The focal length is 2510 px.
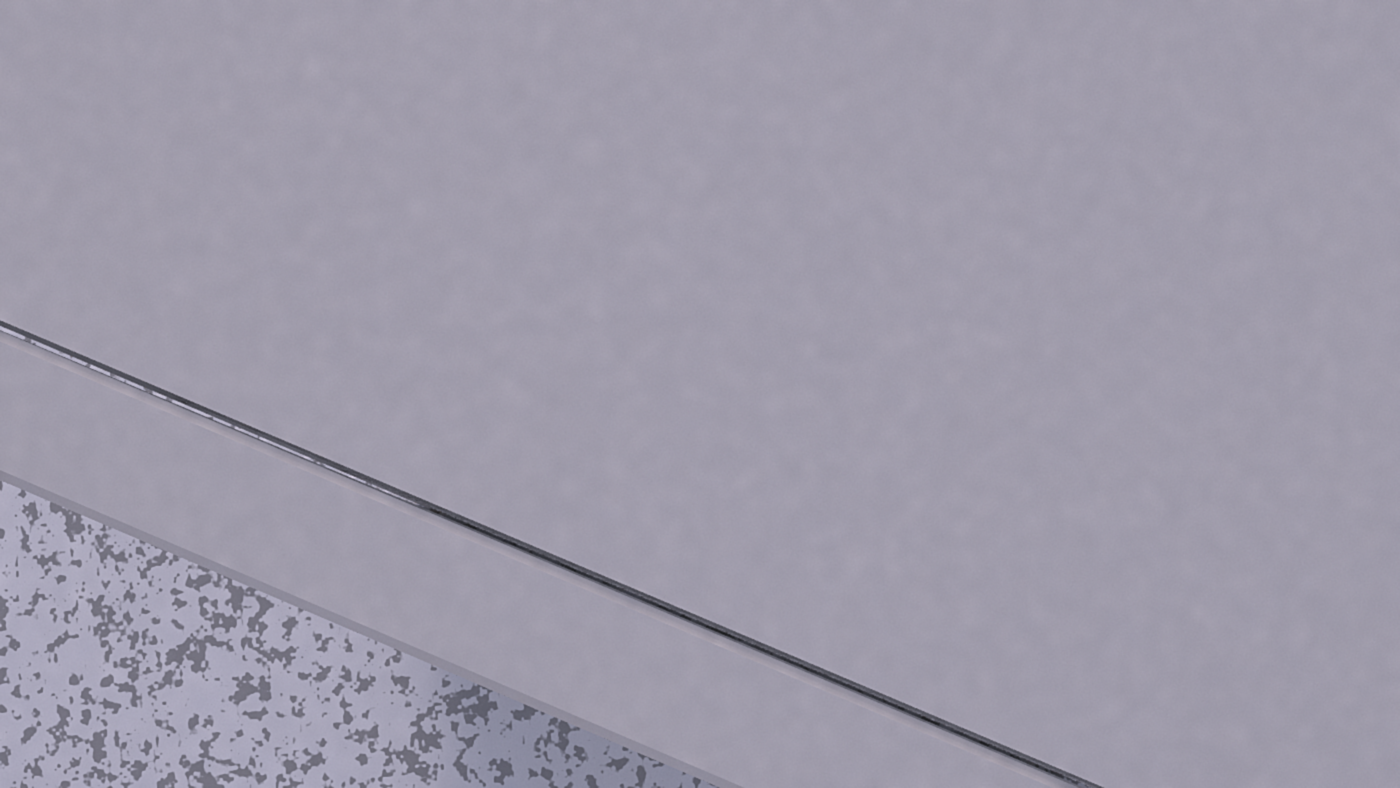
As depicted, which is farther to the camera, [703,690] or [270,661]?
[270,661]

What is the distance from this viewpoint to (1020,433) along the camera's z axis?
9.99 inches

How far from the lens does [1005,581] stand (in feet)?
0.828

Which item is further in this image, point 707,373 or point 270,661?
point 270,661

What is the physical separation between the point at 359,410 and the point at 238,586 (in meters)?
0.544

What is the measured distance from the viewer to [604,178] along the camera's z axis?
25.7 centimetres

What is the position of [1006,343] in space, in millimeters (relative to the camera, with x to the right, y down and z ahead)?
(31, -5, 255)

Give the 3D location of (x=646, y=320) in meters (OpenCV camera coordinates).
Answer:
(-0.005, -0.007, 0.255)

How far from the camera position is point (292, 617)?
2.570ft

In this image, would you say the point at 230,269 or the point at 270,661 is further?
the point at 270,661

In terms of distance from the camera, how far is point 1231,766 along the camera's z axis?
0.250 m

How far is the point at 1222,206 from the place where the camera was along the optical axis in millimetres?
256

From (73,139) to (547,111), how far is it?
49mm

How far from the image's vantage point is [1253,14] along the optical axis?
0.258 m

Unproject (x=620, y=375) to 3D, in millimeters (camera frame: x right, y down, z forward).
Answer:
(-8, -2, 255)

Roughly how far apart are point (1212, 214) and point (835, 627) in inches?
2.24

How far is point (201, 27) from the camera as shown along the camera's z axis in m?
0.259

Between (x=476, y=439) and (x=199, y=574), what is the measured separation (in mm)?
550

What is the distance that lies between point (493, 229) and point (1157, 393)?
0.228ft

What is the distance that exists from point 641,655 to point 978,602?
34 mm

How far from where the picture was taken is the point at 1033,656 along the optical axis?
25.2 cm
